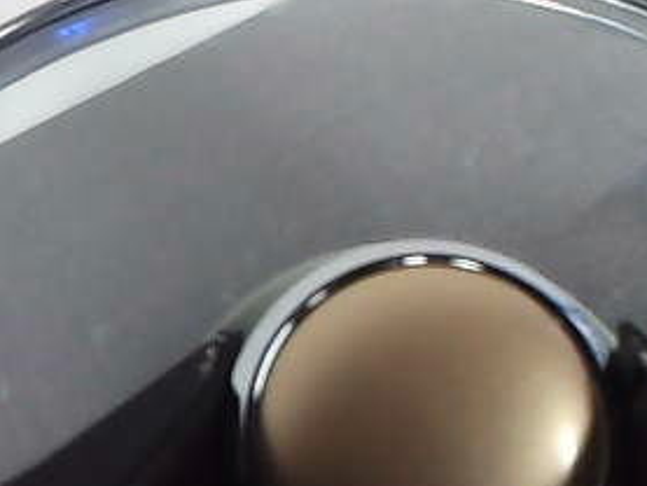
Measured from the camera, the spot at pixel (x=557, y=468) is 4.0 in away.
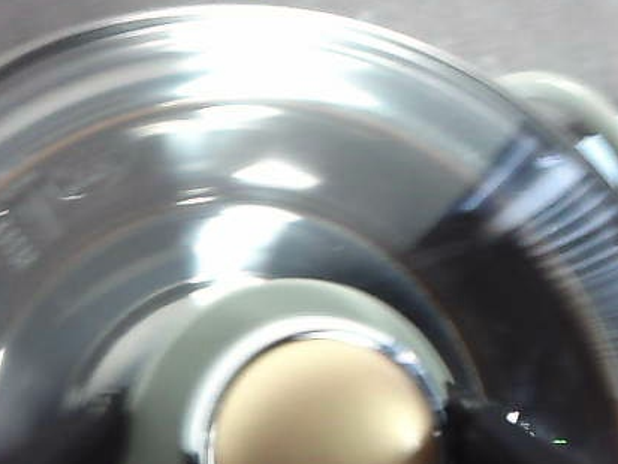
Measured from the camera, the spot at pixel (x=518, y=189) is 8.1 in away.
